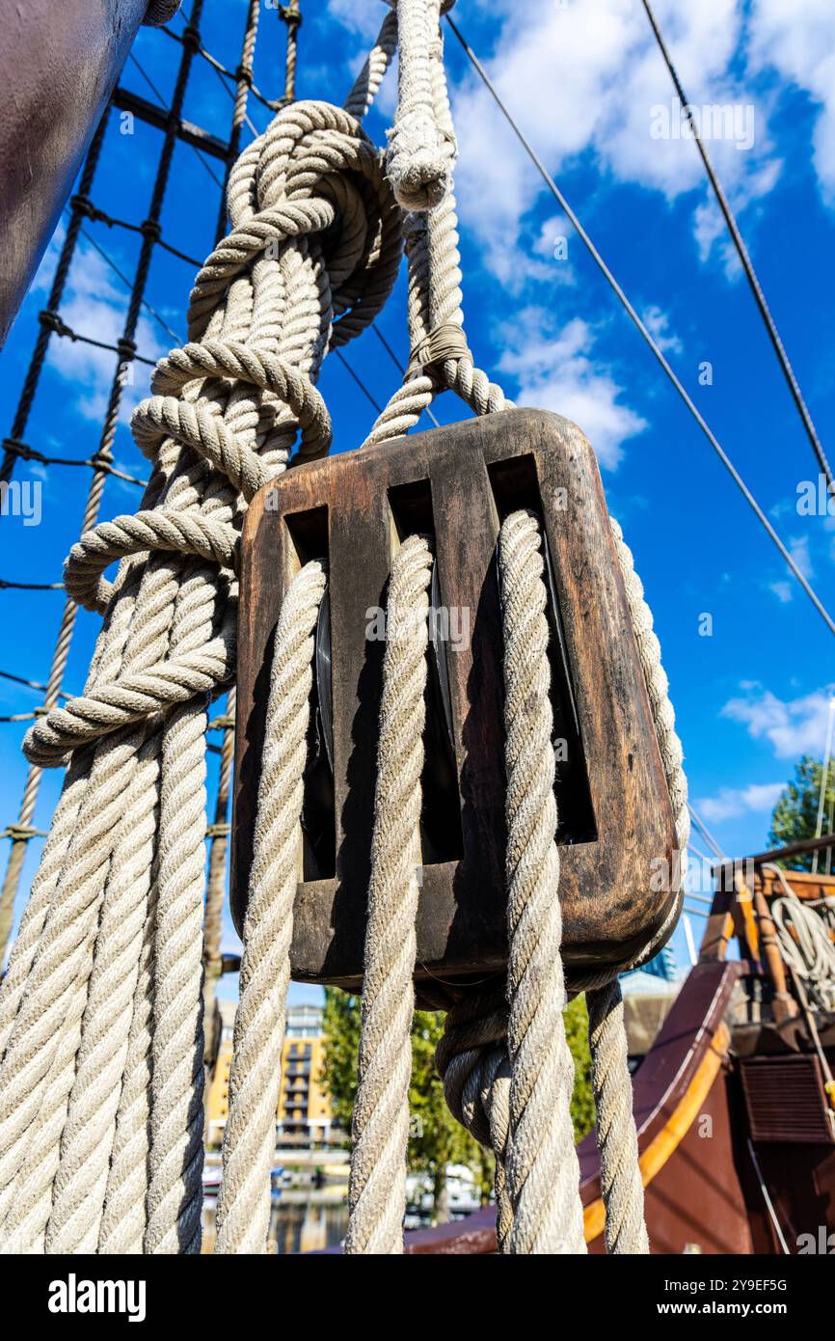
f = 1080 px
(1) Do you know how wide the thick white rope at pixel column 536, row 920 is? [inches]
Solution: 1.0 in
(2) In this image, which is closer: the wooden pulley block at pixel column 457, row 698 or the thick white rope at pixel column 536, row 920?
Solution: the thick white rope
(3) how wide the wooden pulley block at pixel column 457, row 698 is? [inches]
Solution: 9.5 in
